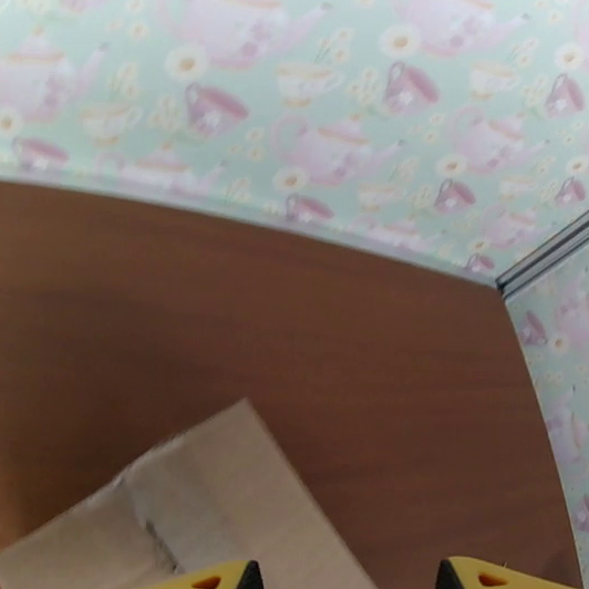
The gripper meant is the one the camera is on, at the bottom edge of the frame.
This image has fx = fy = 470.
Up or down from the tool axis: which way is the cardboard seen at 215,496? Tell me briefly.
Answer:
Shift down.
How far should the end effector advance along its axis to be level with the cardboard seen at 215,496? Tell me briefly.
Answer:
That'd be 6.4 centimeters.
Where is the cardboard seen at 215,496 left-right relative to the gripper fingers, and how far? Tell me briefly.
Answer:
Looks like 5.5 centimeters to the left.
